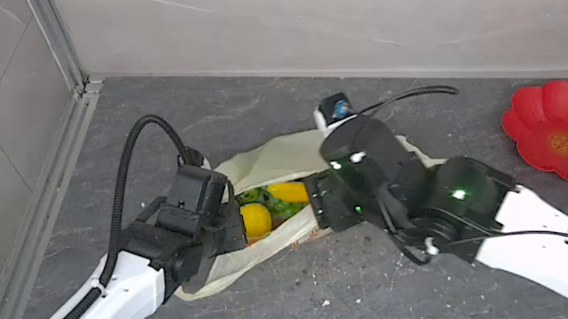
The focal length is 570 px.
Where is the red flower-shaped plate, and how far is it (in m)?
(566, 128), 1.145 m
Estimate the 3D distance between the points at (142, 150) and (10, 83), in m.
0.259
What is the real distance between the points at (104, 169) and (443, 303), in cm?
66.5
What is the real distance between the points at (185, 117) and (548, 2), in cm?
77.0
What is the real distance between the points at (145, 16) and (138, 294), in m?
0.740
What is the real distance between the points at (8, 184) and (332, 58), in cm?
67.7
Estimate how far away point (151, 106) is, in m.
1.193
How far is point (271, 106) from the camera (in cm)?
118.2
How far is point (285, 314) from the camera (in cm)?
90.4
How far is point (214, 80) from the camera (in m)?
1.219
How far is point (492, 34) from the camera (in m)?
1.193
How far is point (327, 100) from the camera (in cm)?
62.1
